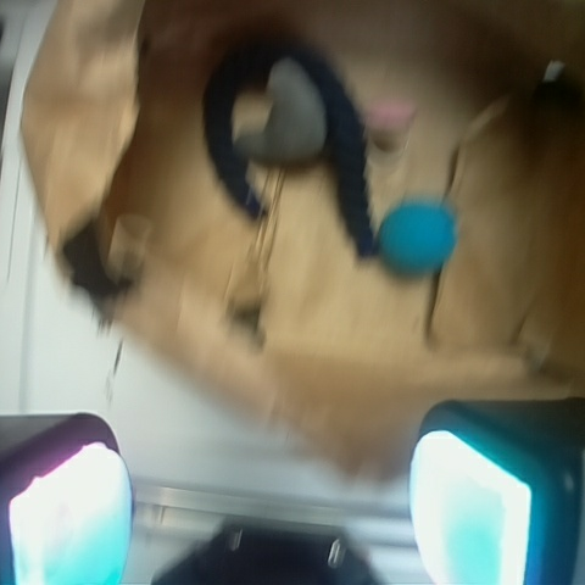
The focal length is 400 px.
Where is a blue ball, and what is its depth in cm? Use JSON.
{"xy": [417, 232], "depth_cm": 20.5}
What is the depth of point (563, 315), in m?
0.21
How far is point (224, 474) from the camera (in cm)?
24.6
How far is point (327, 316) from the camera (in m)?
0.24
